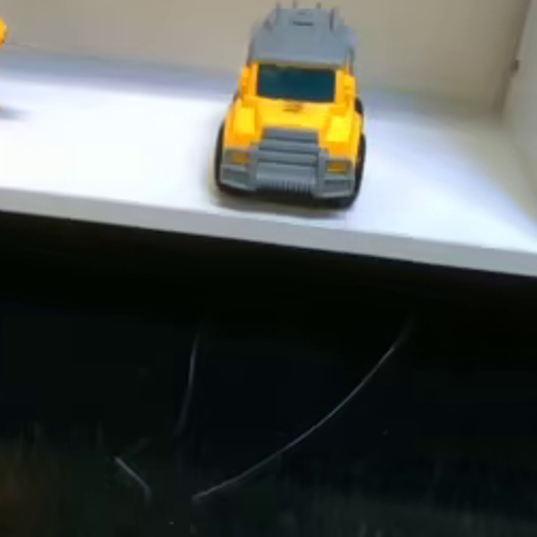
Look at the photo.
**Question:** Width of the yellow truck please. Round it.
**Answer:** 0.05 m or so.

**Question:** Give the depth of the yellow truck relative to the camera. Round it.
**Answer:** That's 0.28 m.

